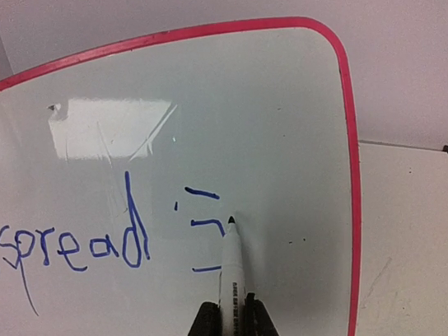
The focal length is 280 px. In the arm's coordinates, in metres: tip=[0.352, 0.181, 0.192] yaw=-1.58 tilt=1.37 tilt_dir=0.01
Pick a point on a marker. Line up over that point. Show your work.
Marker: pixel (230, 261)
Spot straight below the gripper: (236, 313)
Offset right in the image ≈ -0.002 m
Offset up in the image ≈ 0.023 m
Image right, in the arm's axes = (cos(yaw), sin(yaw)) = (cos(-1.58), sin(-1.58)) = (-0.009, -1.000)
Image up, in the arm's axes = (-sin(yaw), cos(yaw)) = (1.000, -0.009)
Move = offset right × image right + offset up × image up = -0.002 × (-0.009, -1.000) + 0.023 × (1.000, -0.009) = (0.023, 0.002) m
Target = tip + move = (0.352, 0.181) + (0.023, 0.002) = (0.375, 0.183) m
Length of the move = √(0.023² + 0.002²) = 0.023 m
Lined up before moving (within 0.02 m)? 0.023 ≥ 0.02, so no
